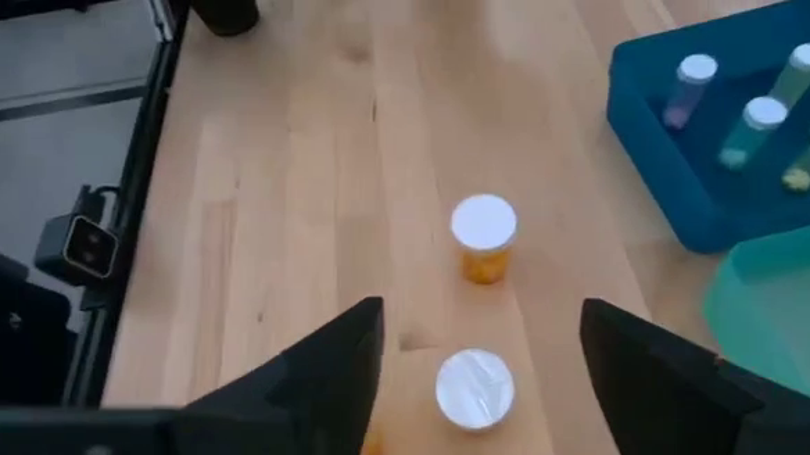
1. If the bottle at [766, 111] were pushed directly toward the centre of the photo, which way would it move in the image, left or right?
left
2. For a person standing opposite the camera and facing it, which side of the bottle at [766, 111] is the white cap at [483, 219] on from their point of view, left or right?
right
